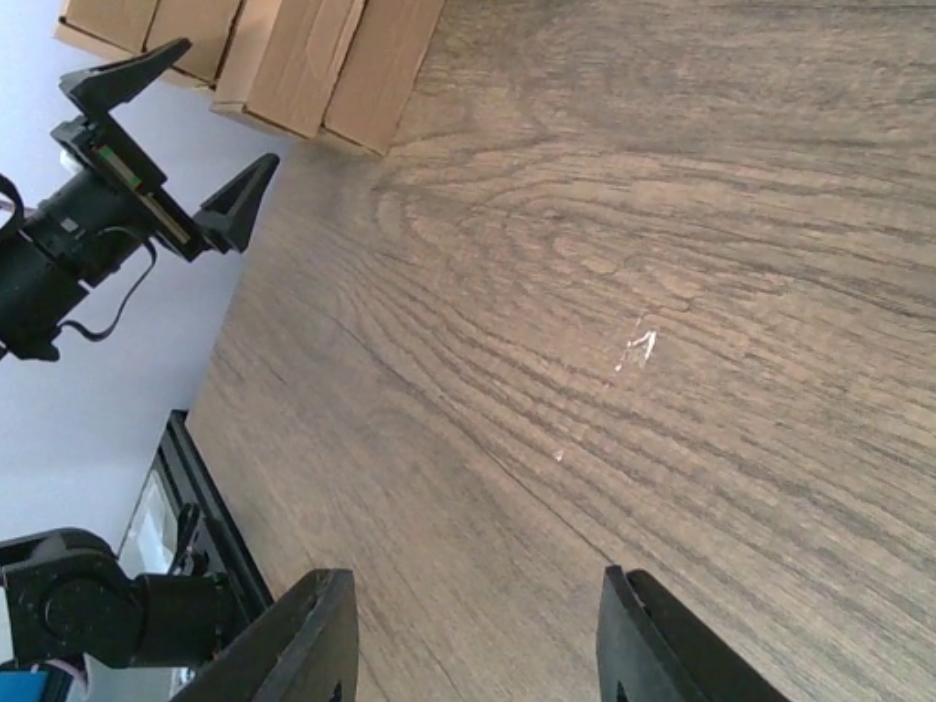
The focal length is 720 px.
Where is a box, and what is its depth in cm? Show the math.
Location: (393, 33)
Edges: (363, 11), (432, 36)
Apparent span = sqrt((432 - 363)^2 + (36 - 11)^2) = 73 px
Actual span: about 5.2 cm
Distance from the camera = focal length * actual span / apparent span = 720 * 5.2 / 73 = 51.3 cm
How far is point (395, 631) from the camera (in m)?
0.373
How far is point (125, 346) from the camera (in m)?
0.726
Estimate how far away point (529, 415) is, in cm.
33.5
